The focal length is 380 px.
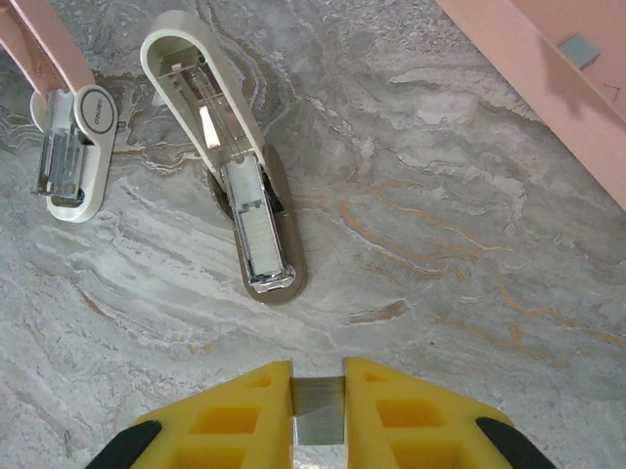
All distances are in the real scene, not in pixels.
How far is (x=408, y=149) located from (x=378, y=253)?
4.7cm

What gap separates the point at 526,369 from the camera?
0.144 m

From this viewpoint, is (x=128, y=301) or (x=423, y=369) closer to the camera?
(x=423, y=369)

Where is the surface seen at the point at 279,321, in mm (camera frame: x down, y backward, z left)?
(38, -166, 15)

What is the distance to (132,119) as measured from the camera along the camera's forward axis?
0.196 meters

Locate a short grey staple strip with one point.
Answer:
(320, 419)

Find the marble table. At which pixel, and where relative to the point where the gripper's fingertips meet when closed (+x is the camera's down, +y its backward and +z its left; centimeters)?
(469, 245), offset (-3.1, -6.1, -6.2)

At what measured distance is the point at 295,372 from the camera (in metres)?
0.161

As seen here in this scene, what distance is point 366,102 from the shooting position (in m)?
0.172

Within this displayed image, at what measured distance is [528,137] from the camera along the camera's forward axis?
15.6cm

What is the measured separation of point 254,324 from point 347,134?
9.4 cm

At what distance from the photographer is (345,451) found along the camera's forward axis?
0.152 meters

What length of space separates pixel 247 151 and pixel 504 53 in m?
0.105

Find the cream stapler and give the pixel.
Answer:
[245,187]

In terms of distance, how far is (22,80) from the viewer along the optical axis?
0.703ft

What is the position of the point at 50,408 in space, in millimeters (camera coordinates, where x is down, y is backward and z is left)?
(84, -182, 127)

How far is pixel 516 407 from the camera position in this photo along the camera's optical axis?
143 mm

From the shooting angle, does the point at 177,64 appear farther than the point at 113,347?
No

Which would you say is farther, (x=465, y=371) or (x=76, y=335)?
(x=76, y=335)

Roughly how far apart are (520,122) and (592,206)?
0.142 feet
